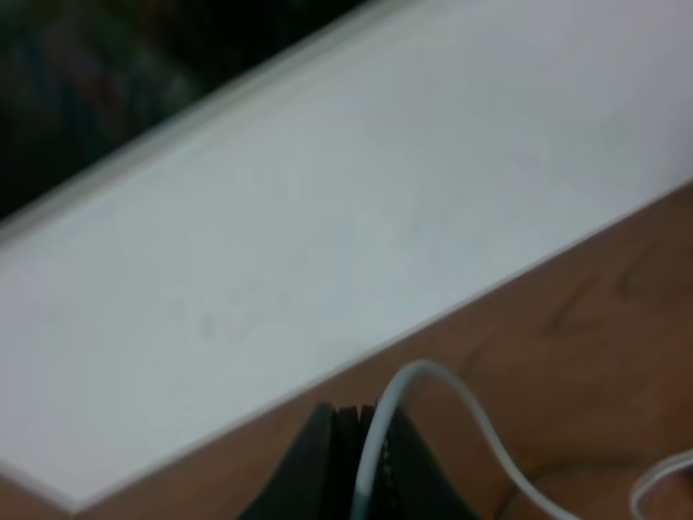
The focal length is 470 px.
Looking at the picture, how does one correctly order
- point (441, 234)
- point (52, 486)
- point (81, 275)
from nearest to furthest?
1. point (81, 275)
2. point (441, 234)
3. point (52, 486)

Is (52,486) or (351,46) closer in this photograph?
(351,46)

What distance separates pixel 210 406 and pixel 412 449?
63.9 cm

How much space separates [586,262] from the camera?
60.4 centimetres

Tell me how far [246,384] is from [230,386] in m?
0.02

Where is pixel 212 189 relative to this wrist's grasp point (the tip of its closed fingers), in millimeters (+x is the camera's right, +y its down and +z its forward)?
(-142, -108, 402)

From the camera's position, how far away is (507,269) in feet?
2.08

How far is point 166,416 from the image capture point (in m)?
0.65

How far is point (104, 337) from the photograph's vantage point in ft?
1.85

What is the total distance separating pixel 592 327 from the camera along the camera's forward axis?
0.53 metres

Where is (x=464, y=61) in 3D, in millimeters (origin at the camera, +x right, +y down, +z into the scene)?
(121, -204, 479)

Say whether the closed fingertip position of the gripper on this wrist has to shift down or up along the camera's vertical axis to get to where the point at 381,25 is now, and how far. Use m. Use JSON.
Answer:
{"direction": "up", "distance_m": 0.260}

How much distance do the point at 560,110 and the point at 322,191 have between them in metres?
0.29

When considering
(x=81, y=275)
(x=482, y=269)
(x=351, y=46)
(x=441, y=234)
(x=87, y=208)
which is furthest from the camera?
(x=482, y=269)

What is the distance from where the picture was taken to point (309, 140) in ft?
1.61

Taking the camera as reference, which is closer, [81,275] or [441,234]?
[81,275]

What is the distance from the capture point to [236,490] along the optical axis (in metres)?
0.60

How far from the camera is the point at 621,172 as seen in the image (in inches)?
23.13

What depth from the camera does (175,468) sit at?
68.4 cm

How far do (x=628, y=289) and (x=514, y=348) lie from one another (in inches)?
5.92

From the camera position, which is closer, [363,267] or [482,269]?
[363,267]

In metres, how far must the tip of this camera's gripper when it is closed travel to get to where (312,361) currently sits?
0.57

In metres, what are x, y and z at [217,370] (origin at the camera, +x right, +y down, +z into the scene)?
(-0.170, 0.146, 0.623)

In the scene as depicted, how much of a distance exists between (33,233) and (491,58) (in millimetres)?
508

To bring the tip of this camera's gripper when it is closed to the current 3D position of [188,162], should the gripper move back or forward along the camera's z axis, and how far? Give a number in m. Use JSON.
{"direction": "forward", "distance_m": 0.384}

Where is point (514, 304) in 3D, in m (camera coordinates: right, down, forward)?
(0.222, 0.058, 0.611)

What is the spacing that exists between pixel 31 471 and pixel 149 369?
0.24 m
